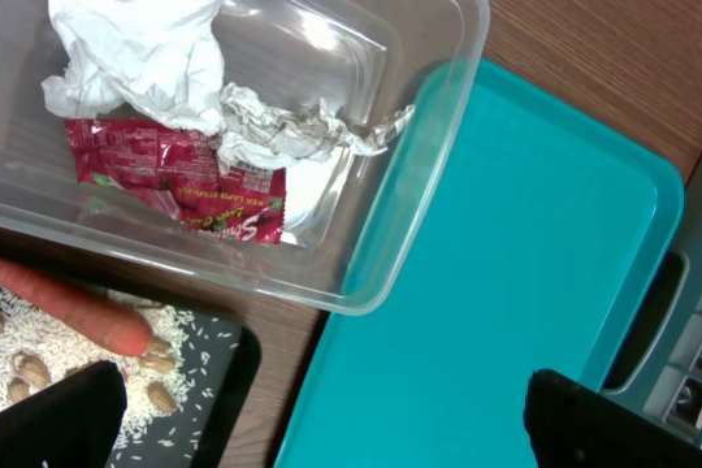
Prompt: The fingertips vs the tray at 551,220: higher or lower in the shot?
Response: Lower

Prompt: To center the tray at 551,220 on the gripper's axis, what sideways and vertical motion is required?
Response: Right 8 inches, down 3 inches

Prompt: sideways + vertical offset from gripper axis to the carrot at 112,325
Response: Left 5 inches, down 4 inches

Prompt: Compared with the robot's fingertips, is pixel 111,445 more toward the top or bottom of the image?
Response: Bottom

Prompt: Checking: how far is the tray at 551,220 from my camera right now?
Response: 15 inches

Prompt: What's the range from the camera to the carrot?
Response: 11 inches

